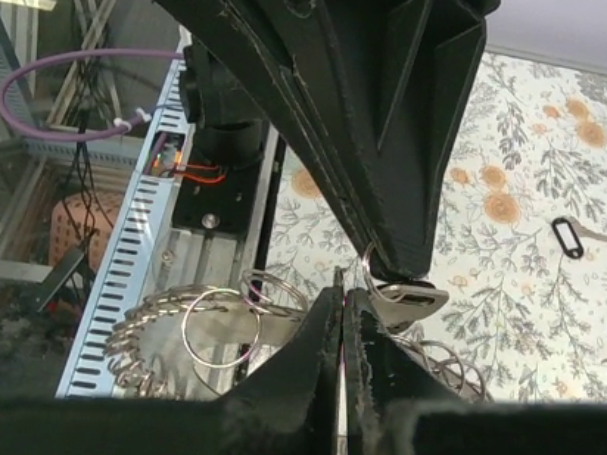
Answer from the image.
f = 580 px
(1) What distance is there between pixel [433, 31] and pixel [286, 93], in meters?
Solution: About 0.052 m.
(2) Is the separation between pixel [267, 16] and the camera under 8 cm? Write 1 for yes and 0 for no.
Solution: 0
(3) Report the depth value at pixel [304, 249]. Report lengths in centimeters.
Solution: About 54.3 cm.
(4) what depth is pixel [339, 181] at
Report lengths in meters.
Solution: About 0.155 m.
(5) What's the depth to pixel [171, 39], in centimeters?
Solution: About 69.3 cm.
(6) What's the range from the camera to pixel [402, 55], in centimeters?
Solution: About 15.8 cm.
